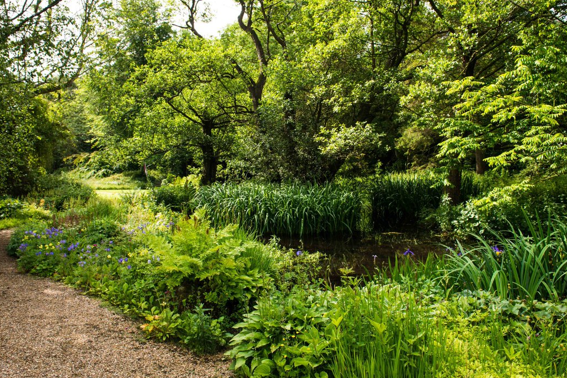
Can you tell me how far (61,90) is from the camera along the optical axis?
9081 mm

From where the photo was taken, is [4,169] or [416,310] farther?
[4,169]

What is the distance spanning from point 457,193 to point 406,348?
744 cm

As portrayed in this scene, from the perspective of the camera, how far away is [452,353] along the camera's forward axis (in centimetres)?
183

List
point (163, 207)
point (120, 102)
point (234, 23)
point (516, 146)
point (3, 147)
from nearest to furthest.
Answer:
1. point (516, 146)
2. point (3, 147)
3. point (163, 207)
4. point (120, 102)
5. point (234, 23)

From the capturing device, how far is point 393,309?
2.30m

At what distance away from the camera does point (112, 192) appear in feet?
52.8

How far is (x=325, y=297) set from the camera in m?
2.61

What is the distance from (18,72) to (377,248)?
788 cm

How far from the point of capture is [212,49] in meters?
10.8

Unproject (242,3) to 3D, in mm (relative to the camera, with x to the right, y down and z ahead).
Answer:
(-1423, -6423, 11697)

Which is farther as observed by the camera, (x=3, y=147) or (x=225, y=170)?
(x=225, y=170)

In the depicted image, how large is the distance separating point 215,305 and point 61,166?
93.9 feet

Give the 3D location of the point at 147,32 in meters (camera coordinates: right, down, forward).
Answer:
(-7.06, -8.11, 17.55)

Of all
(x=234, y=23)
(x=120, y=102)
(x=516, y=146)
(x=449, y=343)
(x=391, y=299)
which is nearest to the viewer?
(x=449, y=343)

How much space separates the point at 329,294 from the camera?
262 cm

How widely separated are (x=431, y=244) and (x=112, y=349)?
6.06 m

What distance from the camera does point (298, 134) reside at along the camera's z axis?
29.4 ft

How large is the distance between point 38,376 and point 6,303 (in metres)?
1.69

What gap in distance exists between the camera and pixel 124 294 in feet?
11.3

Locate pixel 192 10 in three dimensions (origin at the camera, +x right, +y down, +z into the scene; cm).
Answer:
(-344, -673, 1277)

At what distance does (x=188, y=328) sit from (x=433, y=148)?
44.9 ft
